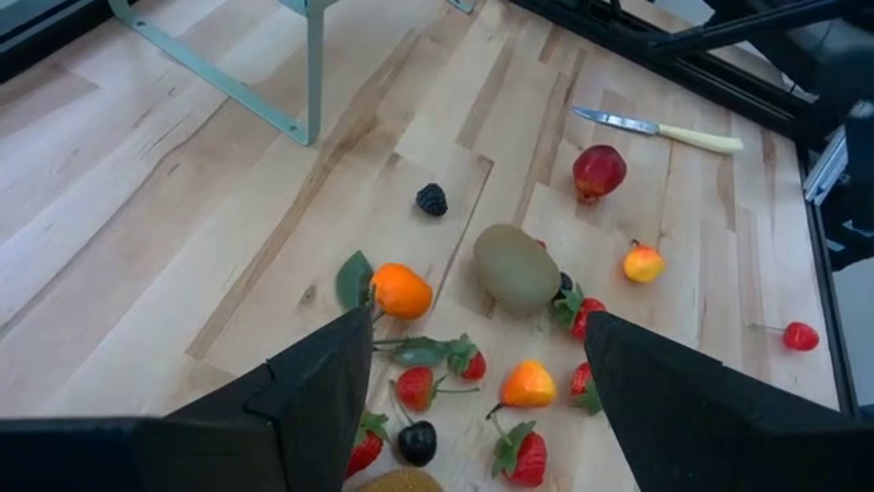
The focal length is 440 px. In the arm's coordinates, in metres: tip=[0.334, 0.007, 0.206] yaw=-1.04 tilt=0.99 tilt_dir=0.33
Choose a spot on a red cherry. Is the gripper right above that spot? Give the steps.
Red cherry: pixel (799, 335)
Spot straight below the gripper: (369, 457)
Error right in the image ~ 0.373 m
Error up in the image ~ 0.114 m
Image right, in the arm's axes = (cos(yaw), sin(yaw)) = (cos(-1.04), sin(-1.04)) = (0.506, -0.862)
Image up, in the arm's axes = (-sin(yaw), cos(yaw)) = (0.862, 0.506)
Move = error right * image right + error up * image up = 0.373 * (0.506, -0.862) + 0.114 * (0.862, 0.506) = (0.287, -0.264) m
New position = tip + move = (0.334, 0.007) + (0.287, -0.264) = (0.621, -0.257) m
Distance to move = sqrt(0.287**2 + (-0.264)**2) = 0.390 m
Lined up (within 0.02 m)? 0.390 >= 0.02, so no
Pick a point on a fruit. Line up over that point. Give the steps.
Fruit: pixel (598, 164)
Spot straight below the gripper: (369, 457)
Error right in the image ~ 0.182 m
Error up in the image ~ 0.248 m
Image right, in the arm's axes = (cos(yaw), sin(yaw)) = (cos(-1.04), sin(-1.04)) = (0.506, -0.862)
Image up, in the arm's axes = (-sin(yaw), cos(yaw)) = (0.862, 0.506)
Move = error right * image right + error up * image up = 0.182 * (0.506, -0.862) + 0.248 * (0.862, 0.506) = (0.306, -0.031) m
New position = tip + move = (0.334, 0.007) + (0.306, -0.031) = (0.640, -0.024) m
Distance to move = sqrt(0.306**2 + (-0.031)**2) = 0.308 m
Lined up before moving (within 0.02 m)? 0.308 >= 0.02, so no
